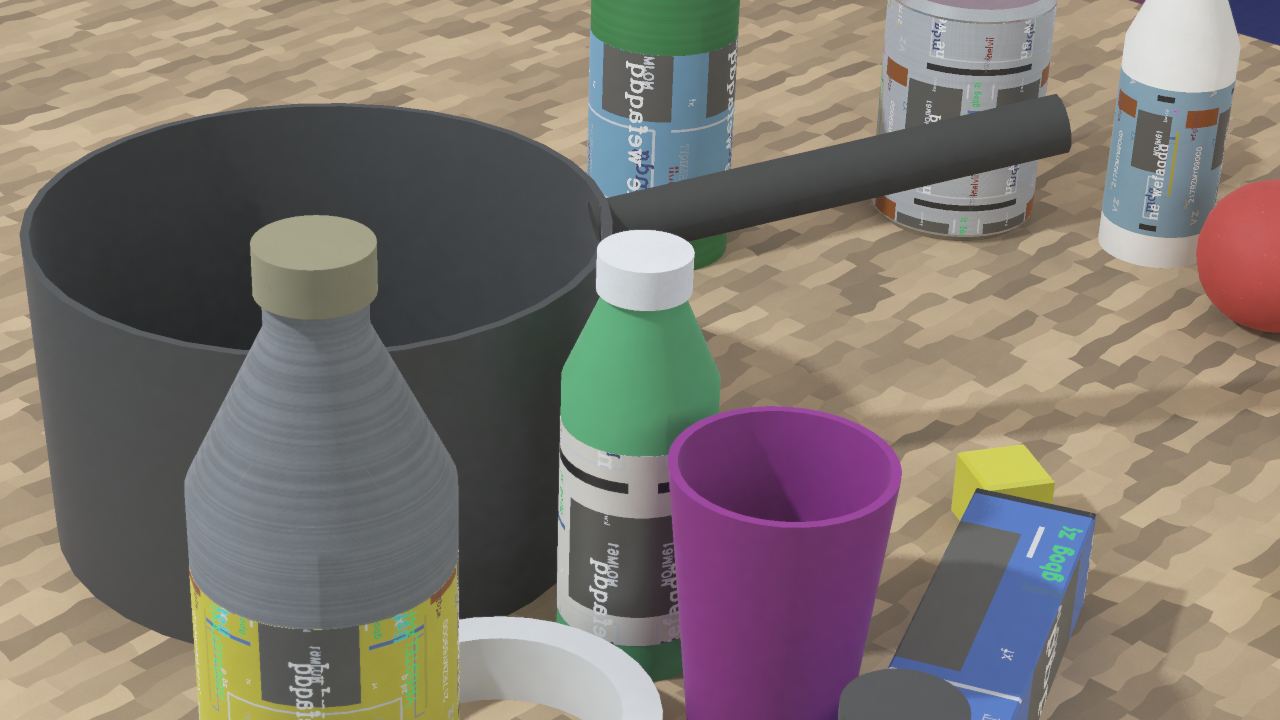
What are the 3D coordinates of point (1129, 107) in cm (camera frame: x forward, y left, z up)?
(106.2, -21.2, 10.9)

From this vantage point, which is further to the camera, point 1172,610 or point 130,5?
point 130,5

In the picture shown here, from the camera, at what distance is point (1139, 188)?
1.071 m

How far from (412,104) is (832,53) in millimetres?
232

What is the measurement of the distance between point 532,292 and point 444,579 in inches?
12.52

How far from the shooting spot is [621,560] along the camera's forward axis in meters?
0.779

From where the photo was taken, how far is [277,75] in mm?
1247

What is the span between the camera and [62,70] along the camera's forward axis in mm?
1244

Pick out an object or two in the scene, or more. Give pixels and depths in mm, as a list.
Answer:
- pot [440,274]: 947 mm

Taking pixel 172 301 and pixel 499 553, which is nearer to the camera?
pixel 499 553

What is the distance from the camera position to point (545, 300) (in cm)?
78.8

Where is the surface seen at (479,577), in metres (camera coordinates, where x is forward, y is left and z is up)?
(0.815, 0.053, -0.072)

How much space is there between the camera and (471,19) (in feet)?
4.348

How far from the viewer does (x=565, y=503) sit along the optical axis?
0.785m

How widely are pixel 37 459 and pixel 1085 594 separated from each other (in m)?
0.387

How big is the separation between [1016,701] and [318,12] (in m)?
0.718

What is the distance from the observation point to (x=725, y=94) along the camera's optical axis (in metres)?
1.039

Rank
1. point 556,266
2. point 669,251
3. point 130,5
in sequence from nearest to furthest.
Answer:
1. point 669,251
2. point 556,266
3. point 130,5
